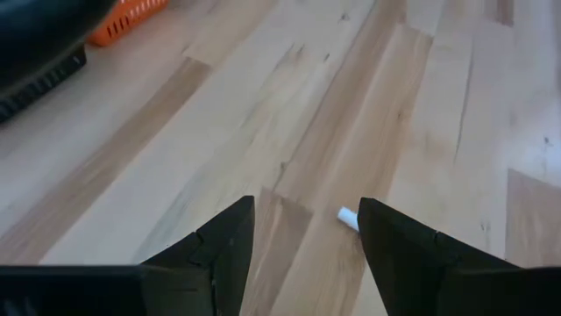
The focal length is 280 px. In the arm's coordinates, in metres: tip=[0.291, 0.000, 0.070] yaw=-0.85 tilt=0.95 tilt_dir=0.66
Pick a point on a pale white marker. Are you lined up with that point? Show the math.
Pale white marker: pixel (347, 215)
Where the gripper would land, going straight down: (288, 265)
Error right in the picture ≈ 0.039 m
Error up in the picture ≈ 0.031 m
Picture right, in the arm's axes = (cos(yaw), sin(yaw)) = (cos(-0.85), sin(-0.85)) = (0.660, -0.751)
Picture up, in the arm's axes = (-sin(yaw), cos(yaw)) = (0.751, 0.660)
Move = error right * picture right + error up * picture up = 0.039 * (0.660, -0.751) + 0.031 * (0.751, 0.660) = (0.049, -0.009) m
Target = tip + move = (0.291, 0.000) + (0.049, -0.009) = (0.340, -0.009) m
Distance to move = sqrt(0.049^2 + (-0.009)^2) = 0.050 m
Lined up (within 0.02 m)? 0.050 >= 0.02, so no
